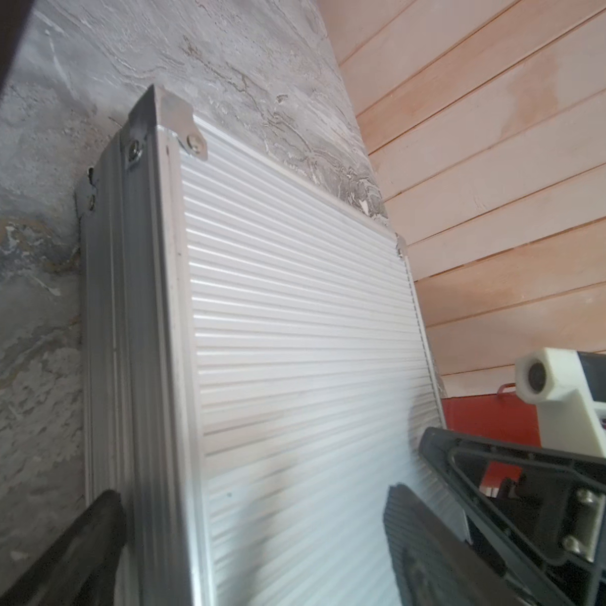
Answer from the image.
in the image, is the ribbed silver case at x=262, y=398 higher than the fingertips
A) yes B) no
A) yes
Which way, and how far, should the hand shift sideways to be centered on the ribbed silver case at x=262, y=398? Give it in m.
Right: 0.002 metres.
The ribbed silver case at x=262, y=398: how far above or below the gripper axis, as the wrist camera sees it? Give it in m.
Up: 0.014 metres.
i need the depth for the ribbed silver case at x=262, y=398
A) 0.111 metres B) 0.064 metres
A) 0.111 metres
